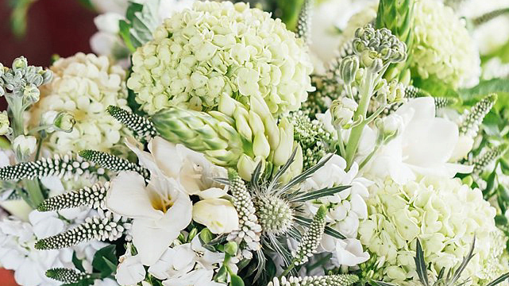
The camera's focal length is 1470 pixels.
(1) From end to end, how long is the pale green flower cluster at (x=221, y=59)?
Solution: Probably 0.067 m.
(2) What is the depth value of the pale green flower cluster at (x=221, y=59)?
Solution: Its depth is about 0.557 m.
